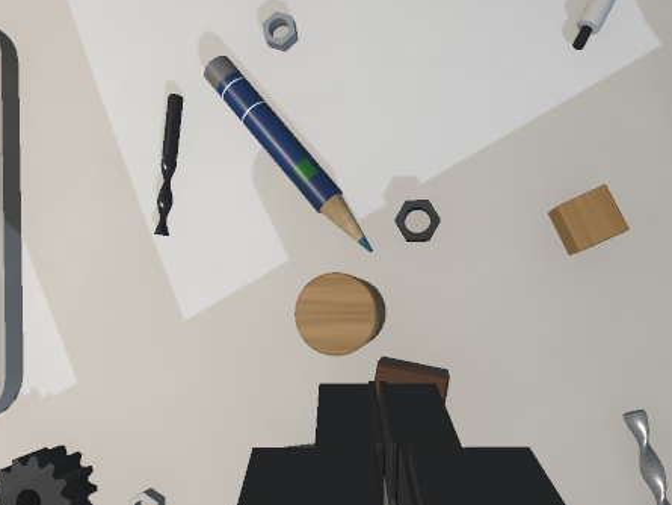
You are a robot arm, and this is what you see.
Input: Work out how far the marker at [283, 145] is from the camera's viewpoint.
Output: 11.3 in
Input: How far is the marker at [283, 145] to the cylinder at [339, 313]?
Output: 3.8 in
Input: Determine the distance from the nut at [411, 207] to the cube at [588, 219].
Output: 3.1 in
Input: At what distance from the camera does the nut at [411, 207] appear?
Output: 11.0 in
Input: Let me check the distance from the surface at [503, 27] to the surface at [177, 89].
Output: 6.8 in
